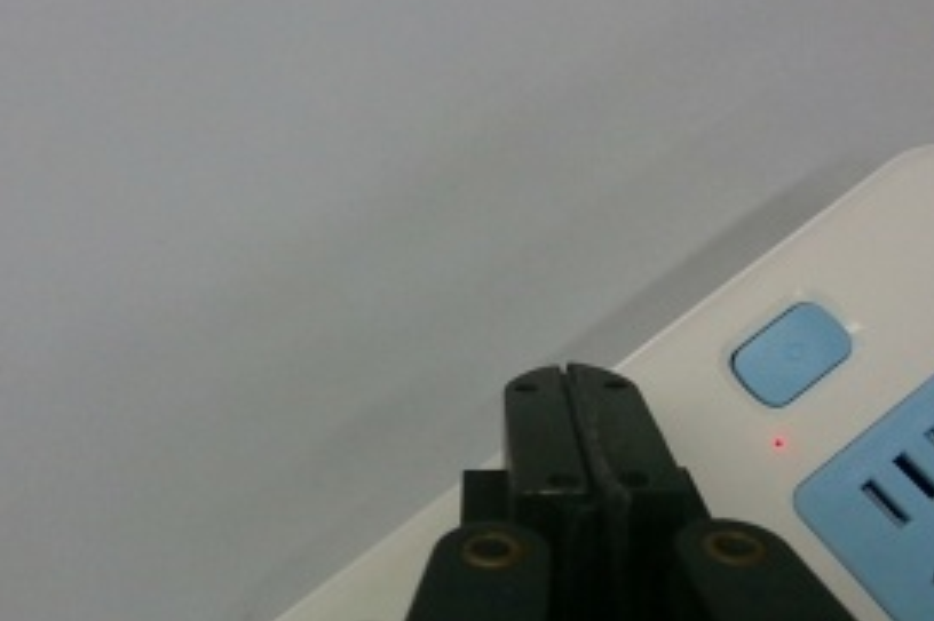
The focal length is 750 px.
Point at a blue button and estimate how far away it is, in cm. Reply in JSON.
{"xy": [801, 348], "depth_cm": 11.8}
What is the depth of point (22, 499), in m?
0.155
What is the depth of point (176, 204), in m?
0.178
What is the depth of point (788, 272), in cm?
12.3
